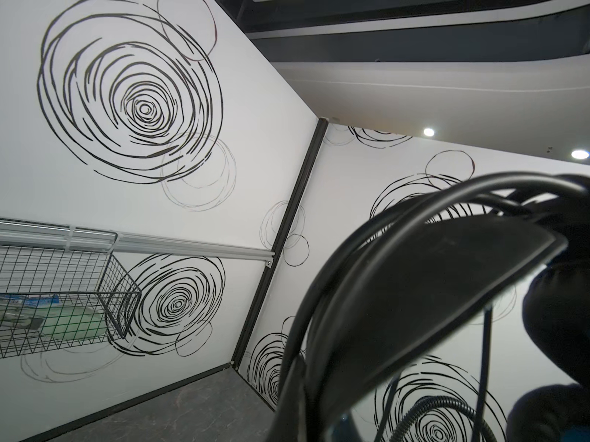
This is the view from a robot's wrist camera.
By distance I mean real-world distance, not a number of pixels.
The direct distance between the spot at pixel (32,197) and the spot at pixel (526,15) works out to 2.240 metres.
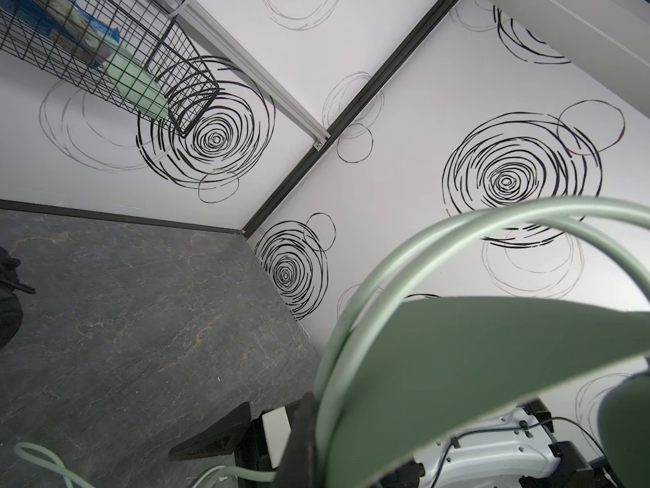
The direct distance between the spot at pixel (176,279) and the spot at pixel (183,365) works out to 0.190 metres.
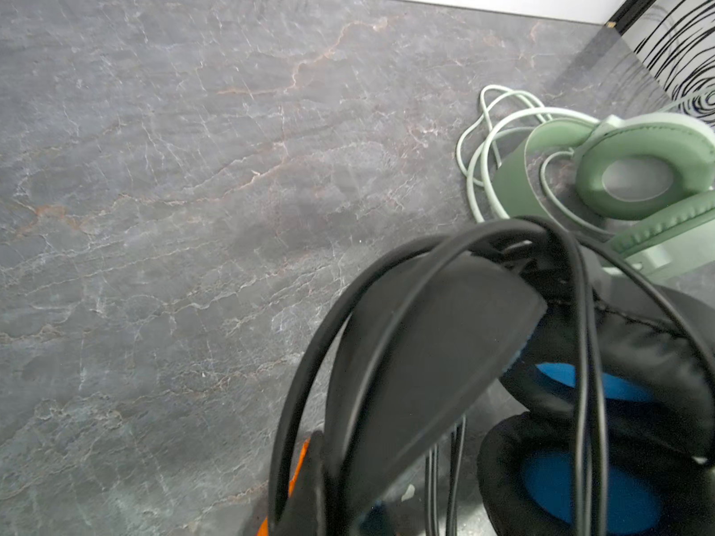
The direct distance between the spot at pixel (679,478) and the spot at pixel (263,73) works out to 0.400 metres.
